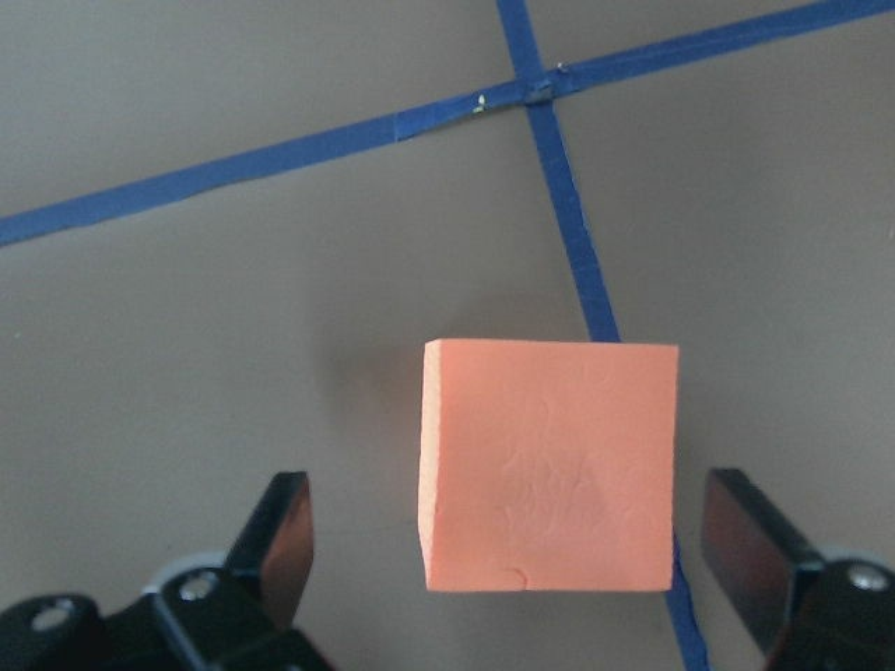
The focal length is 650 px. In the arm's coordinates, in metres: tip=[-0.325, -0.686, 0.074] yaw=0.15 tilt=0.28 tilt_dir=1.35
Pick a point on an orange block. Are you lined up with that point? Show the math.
Orange block: pixel (548, 470)
Where the gripper would land: (505, 491)
Error right in the image ≈ 0.011 m
Error up in the image ≈ 0.004 m
Image right, in the arm's axes = (cos(yaw), sin(yaw)) = (cos(0.15), sin(0.15)) = (0.989, 0.149)
Image up, in the arm's axes = (-sin(yaw), cos(yaw)) = (-0.149, 0.989)
Move = error right × image right + error up × image up = 0.011 × (0.989, 0.149) + 0.004 × (-0.149, 0.989) = (0.010, 0.006) m
New position = tip + move = (-0.325, -0.686) + (0.010, 0.006) = (-0.315, -0.680) m
Length of the move = √(0.010² + 0.006²) = 0.012 m
Lined up (within 0.02 m)? 0.012 < 0.02, so yes
